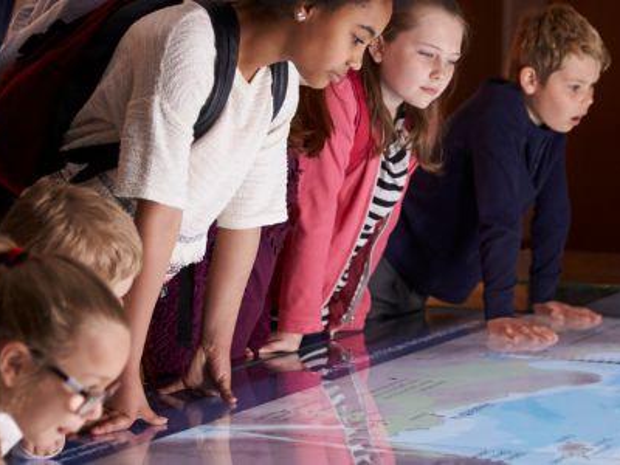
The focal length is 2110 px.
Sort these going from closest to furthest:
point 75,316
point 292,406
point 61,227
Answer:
1. point 75,316
2. point 61,227
3. point 292,406

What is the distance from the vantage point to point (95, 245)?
2.21 meters

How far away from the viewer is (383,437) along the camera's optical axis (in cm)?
243

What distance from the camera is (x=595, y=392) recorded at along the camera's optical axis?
2778mm

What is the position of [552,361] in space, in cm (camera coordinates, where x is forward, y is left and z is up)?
(306, -35, -19)

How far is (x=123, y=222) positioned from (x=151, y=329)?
590mm

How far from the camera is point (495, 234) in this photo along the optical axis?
3.58 metres

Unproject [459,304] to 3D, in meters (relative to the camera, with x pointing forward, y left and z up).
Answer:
(3.77, -0.27, -0.13)

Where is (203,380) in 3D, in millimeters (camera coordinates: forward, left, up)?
(2785, 139, -195)

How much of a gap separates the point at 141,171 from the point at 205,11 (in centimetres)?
22

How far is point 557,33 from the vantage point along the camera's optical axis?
3.63m

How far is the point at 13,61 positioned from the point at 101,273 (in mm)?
549

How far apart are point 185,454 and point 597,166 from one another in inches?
245

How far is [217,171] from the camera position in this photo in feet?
8.57

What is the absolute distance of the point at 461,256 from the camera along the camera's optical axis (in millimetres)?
3726

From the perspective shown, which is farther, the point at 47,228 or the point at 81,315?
the point at 47,228

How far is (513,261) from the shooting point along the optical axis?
356 centimetres

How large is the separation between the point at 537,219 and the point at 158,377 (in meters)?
1.19

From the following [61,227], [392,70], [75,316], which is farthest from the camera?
[392,70]

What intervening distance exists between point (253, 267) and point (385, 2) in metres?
0.60

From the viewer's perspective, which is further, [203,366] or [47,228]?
[203,366]

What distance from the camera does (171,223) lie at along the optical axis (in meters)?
2.48

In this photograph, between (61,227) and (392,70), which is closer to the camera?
(61,227)
